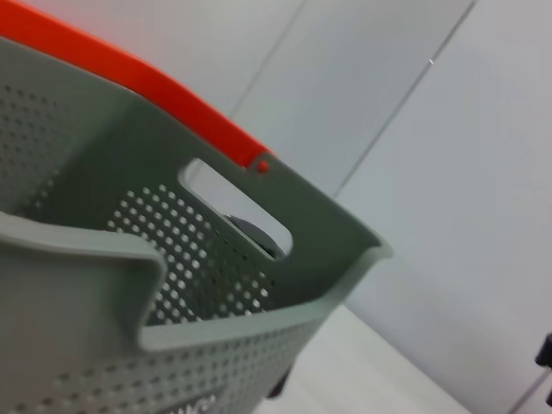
The point at (404, 189) vs the point at (367, 34): is the first one nearer the camera? (Y/N)
Answer:
N
If I'm looking through this camera, how far away is the point at (387, 90)? Answer in a sentence.
Answer:
The camera is separated from the point at (387, 90) by 91.3 cm.
Is the separation between the point at (131, 252) and the camera under 40 cm? (Y/N)
Answer:
Y
Which of the point at (206, 387) or the point at (310, 159) is the shorter distance from the camera? Answer in a sentence.
Answer:
Looking at the point at (206, 387) and the point at (310, 159), the camera sits closer to the point at (206, 387).
What's the z-distance of the point at (458, 159) from the camera? Answer in a sentence.
Answer:
The distance from the camera to the point at (458, 159) is 91.9 cm.
Could you work out the distance between the point at (131, 252) and the point at (458, 159)? Answer in a sentence.
Answer:
Going straight from the point at (131, 252) to the point at (458, 159) covers 81.3 cm.
